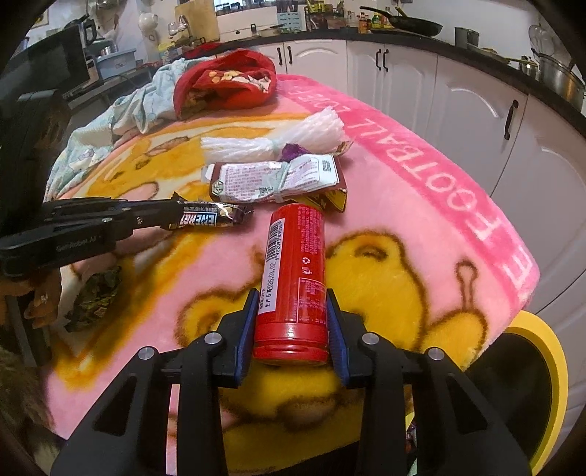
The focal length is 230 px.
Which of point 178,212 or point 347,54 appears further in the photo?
point 347,54

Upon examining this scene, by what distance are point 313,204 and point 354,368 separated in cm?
12.5

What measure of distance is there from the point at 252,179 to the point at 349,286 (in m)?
0.11

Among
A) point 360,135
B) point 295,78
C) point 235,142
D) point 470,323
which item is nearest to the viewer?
point 470,323

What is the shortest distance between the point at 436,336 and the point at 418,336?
12mm

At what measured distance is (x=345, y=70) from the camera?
1141mm

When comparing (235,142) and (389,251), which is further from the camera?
(235,142)

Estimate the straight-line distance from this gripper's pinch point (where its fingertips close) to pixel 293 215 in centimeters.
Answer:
5.1

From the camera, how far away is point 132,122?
371mm

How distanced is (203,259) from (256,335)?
8.4 cm

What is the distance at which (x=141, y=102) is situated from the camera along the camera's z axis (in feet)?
1.15

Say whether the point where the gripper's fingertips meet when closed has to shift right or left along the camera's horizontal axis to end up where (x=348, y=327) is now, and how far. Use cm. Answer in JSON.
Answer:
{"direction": "right", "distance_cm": 2.3}

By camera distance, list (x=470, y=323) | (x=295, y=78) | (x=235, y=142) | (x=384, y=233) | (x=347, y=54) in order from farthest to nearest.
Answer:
(x=347, y=54)
(x=295, y=78)
(x=235, y=142)
(x=384, y=233)
(x=470, y=323)

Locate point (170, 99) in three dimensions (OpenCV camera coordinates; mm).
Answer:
(-261, -305, 362)

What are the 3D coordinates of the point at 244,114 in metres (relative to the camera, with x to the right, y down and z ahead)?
(-0.082, -0.221, 0.344)

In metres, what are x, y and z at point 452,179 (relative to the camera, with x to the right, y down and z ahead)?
(0.174, -0.066, 0.190)

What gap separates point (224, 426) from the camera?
84mm

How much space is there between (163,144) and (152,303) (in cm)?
30.0

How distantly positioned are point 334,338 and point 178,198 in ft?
0.53

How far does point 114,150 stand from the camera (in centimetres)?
37.9

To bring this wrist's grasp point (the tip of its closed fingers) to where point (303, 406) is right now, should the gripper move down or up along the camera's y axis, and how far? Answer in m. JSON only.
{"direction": "down", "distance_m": 0.047}

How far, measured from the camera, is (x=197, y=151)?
27.0 cm

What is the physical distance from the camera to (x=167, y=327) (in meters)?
0.12

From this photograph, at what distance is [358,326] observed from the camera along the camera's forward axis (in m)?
0.09

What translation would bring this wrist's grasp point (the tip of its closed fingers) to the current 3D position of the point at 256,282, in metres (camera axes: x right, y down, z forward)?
(-0.023, -0.010, 0.011)

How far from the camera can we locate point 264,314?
0.10 meters

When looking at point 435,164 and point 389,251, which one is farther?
point 435,164
